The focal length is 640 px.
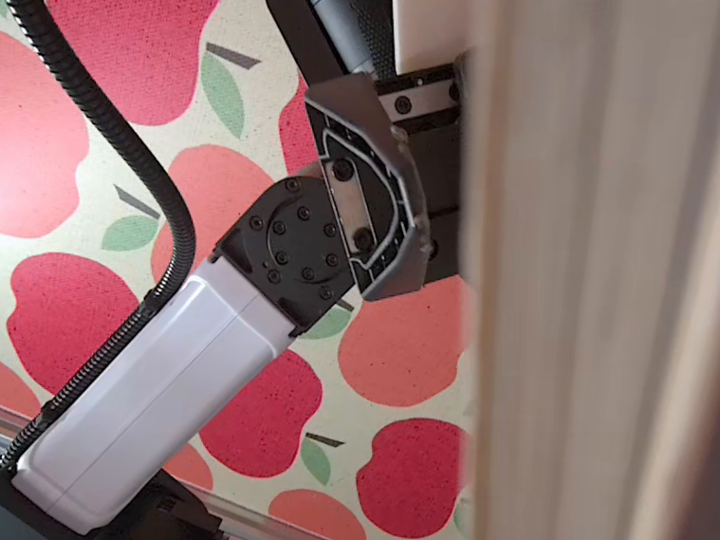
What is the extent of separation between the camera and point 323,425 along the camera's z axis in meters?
0.76

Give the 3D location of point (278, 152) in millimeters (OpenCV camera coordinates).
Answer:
(-67, -99, 645)

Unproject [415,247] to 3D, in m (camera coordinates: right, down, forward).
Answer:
(0.021, -0.007, 0.225)

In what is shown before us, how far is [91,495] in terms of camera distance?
36.0 centimetres

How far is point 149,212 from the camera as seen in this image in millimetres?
702

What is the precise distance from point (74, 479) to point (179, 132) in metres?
0.37

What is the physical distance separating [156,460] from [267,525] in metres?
0.52

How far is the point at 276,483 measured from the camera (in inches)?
31.74

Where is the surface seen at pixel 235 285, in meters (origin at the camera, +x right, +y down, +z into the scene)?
(-0.051, 0.008, 0.305)

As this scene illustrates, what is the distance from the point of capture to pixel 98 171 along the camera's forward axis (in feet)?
2.29

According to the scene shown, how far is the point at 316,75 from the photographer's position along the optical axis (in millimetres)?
289

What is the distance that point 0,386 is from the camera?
32.91 inches

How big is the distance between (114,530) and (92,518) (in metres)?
0.02

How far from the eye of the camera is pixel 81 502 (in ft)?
1.19

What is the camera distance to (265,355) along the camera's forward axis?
31.6 cm

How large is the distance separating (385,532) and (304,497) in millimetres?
110

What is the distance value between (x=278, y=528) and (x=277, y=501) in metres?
0.04

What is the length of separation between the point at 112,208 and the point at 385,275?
0.54 metres
